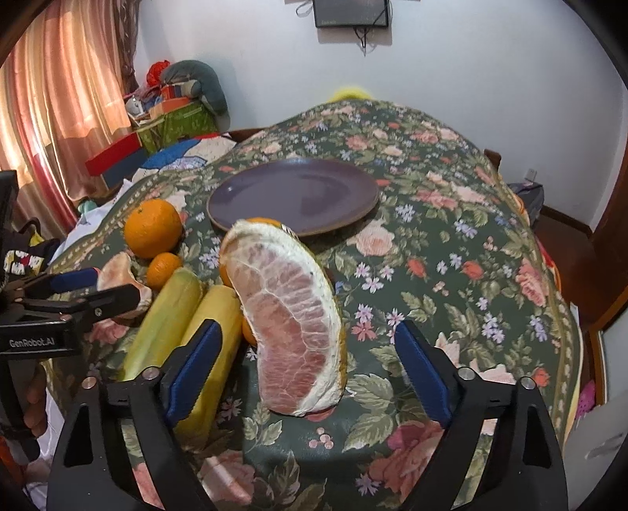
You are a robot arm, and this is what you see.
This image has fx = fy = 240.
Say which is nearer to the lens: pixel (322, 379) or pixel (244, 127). It looks like pixel (322, 379) is nearer.
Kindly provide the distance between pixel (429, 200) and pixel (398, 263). About 12.2 cm.
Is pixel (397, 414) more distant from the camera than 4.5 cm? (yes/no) yes
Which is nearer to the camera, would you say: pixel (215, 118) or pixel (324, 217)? Pixel (324, 217), I think.
